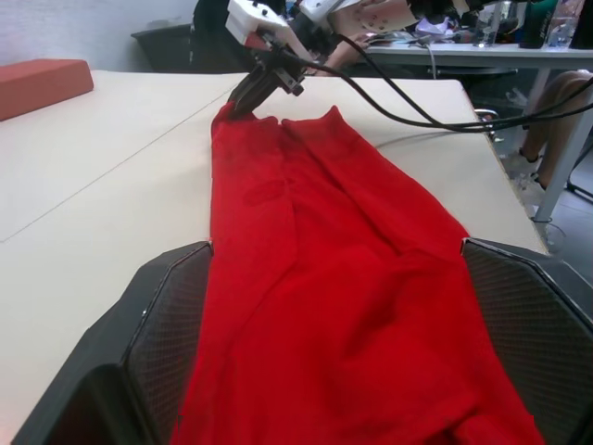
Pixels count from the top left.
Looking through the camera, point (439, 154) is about 39.2 centimetres away.
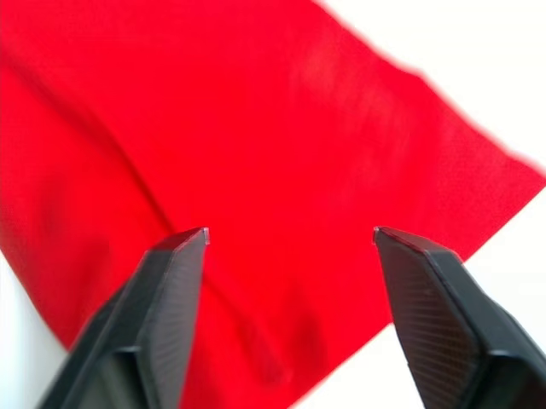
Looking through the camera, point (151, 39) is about 20.4 centimetres away.
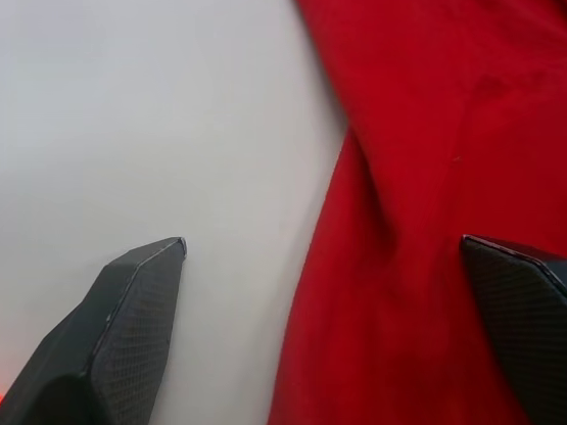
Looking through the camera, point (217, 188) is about 11.5 centimetres away.
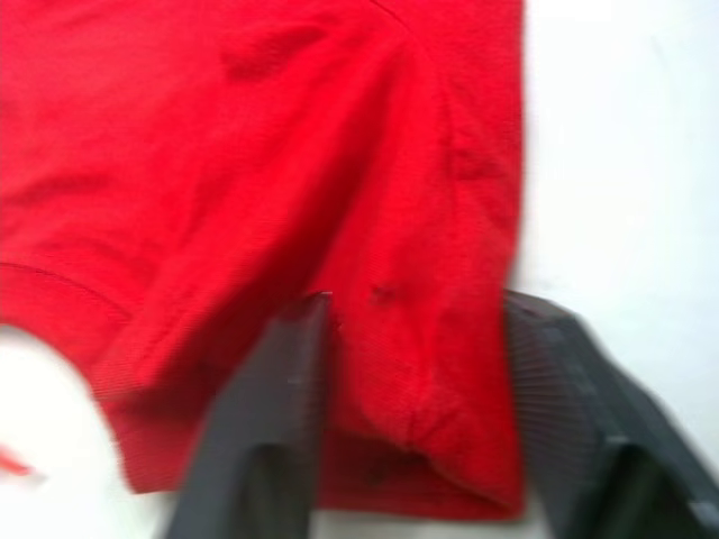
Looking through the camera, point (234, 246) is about 9.5 centimetres away.
